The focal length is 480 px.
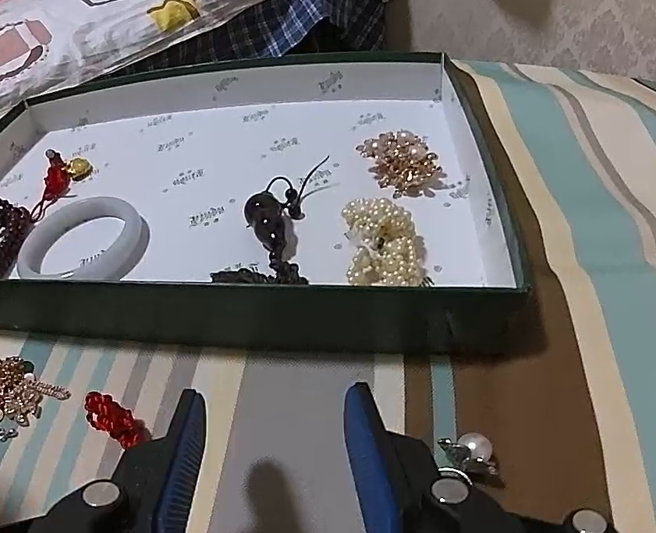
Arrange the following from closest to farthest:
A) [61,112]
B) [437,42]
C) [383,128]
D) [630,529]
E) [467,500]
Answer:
[467,500] → [630,529] → [383,128] → [61,112] → [437,42]

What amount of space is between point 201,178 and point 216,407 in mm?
145

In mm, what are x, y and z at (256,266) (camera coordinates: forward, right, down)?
(201, -30, 0)

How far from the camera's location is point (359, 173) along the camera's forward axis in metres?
0.245

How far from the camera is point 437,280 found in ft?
0.617

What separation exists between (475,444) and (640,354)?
86mm

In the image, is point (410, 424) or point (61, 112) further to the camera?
point (61, 112)

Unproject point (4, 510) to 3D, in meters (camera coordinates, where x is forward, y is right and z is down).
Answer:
(0.121, -0.110, 0.085)

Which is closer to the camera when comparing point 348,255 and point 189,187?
point 348,255

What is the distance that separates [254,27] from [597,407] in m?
0.798

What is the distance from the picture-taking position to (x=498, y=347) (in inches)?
6.18

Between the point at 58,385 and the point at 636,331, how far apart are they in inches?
9.05

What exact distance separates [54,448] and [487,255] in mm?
182

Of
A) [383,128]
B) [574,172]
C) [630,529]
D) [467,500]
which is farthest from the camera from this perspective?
[383,128]

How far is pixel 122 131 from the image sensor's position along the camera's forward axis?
1.024 feet

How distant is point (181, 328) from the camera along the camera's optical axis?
0.538 ft

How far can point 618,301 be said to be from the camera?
0.565ft

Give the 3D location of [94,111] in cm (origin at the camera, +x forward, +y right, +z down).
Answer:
(32.3, -17.6, -12.3)

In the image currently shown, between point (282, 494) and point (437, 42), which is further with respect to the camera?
point (437, 42)

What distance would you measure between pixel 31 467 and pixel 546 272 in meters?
0.214

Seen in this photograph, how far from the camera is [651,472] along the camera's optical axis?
0.120 m

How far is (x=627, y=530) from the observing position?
0.108 metres

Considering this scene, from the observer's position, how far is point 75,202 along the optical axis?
25.3 cm
